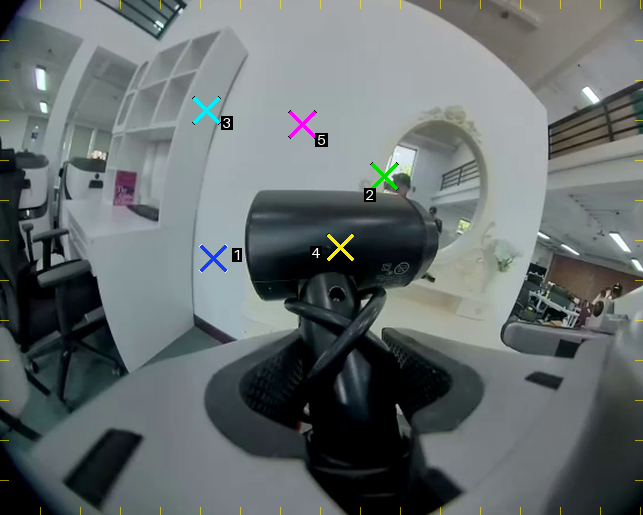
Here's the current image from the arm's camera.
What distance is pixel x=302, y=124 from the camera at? Roughly 68.8 cm
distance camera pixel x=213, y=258 Roughly 97.1 cm
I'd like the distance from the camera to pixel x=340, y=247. Roughly 10.4 cm
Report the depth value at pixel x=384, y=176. Roughly 61.1 cm
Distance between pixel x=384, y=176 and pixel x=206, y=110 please Roughly 99.8 cm
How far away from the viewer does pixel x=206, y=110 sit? Roughly 67.8 cm
